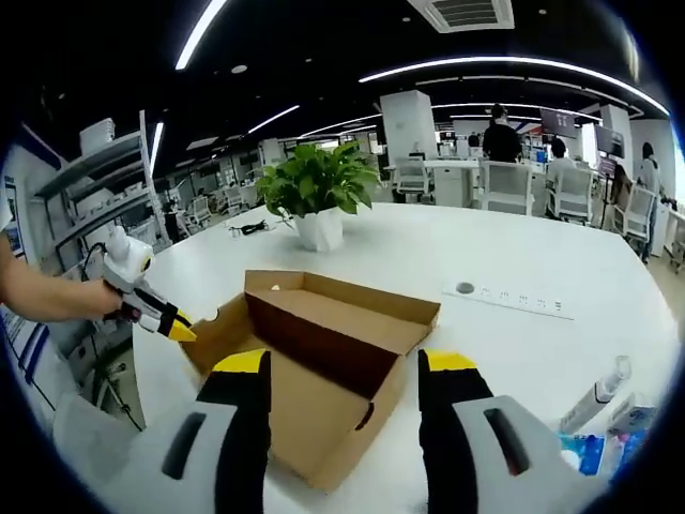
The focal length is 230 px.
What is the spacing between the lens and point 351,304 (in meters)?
0.420

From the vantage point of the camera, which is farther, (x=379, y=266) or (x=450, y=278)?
(x=379, y=266)

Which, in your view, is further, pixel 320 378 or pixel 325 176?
pixel 325 176

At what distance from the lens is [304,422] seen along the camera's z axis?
0.716ft

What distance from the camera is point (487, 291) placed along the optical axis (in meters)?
0.378

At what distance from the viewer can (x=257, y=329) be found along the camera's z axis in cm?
38.0

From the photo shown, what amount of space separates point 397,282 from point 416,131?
5276mm

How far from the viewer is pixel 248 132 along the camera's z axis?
515.5cm

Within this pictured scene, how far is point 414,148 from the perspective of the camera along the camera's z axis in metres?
4.769

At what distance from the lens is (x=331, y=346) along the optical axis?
0.267 metres

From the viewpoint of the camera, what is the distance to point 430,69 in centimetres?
303.0

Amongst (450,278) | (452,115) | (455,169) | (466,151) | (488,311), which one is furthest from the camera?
(452,115)

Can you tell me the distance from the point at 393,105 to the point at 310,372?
583.4cm

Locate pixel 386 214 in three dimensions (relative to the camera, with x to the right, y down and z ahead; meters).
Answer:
(0.183, -0.161, 0.937)

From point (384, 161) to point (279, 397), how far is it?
5.889 m

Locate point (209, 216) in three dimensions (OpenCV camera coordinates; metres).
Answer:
(-3.276, -0.873, 4.752)

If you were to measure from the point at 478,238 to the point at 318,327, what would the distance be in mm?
560

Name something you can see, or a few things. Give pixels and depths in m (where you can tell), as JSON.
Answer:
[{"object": "white power strip", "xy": [508, 298], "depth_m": 0.342}, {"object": "box", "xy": [321, 353], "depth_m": 0.287}, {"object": "potted green plant", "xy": [316, 193]}, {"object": "blue-and-white packet", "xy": [599, 449]}]
